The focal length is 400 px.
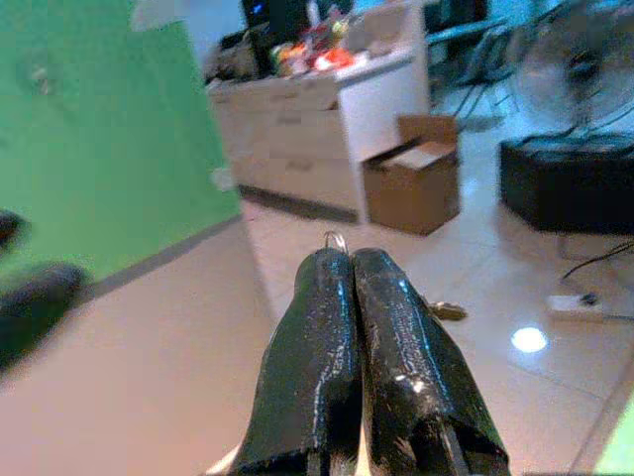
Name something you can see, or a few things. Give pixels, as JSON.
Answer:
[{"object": "keys", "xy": [336, 239]}]

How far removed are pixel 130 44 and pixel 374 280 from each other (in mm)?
678

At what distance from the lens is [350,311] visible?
7.0cm

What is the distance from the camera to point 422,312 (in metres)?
0.070

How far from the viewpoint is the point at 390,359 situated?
6.2cm

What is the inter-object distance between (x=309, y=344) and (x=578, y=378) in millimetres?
1128

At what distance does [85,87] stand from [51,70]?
0.044 meters

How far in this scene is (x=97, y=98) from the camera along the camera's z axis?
1.941ft

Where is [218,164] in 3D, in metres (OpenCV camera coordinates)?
(-0.183, -0.134, 0.742)

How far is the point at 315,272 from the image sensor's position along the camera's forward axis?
0.080 m

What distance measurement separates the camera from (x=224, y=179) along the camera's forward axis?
75.6 cm

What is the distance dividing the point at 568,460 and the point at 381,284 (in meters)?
0.999

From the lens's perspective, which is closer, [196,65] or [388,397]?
[388,397]

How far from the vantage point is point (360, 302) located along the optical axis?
0.076m

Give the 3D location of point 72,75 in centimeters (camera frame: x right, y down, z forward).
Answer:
(-34.6, -22.8, 56.7)

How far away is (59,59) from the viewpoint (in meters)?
0.554

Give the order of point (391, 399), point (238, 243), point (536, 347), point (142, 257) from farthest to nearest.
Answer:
point (536, 347) → point (238, 243) → point (142, 257) → point (391, 399)

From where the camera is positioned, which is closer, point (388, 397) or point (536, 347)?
point (388, 397)
